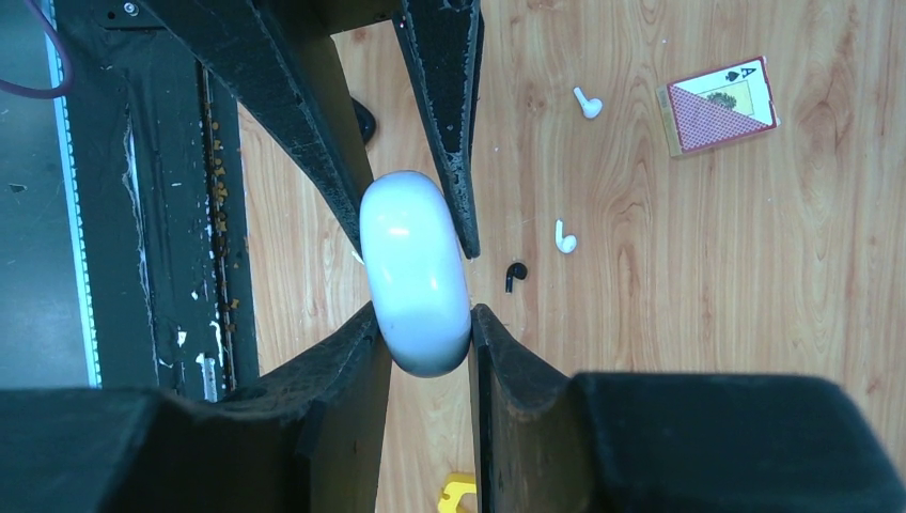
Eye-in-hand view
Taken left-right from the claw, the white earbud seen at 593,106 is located 5.4 inches right.
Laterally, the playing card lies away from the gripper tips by 9.8 inches right.
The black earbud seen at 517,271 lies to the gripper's right.
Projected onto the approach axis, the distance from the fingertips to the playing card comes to 11.3 inches.
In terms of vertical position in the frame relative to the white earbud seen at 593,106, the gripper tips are further down.
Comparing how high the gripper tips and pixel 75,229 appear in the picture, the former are lower.
